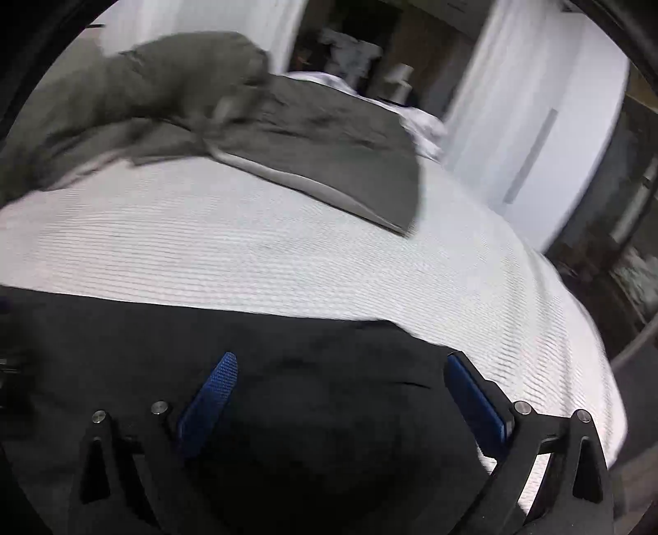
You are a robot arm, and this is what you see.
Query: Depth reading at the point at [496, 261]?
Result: The depth is 396 mm.
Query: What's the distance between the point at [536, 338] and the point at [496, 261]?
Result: Best guess: 168 mm.
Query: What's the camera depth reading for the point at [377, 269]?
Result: 302 mm from the camera.
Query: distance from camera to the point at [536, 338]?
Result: Approximately 276 mm.
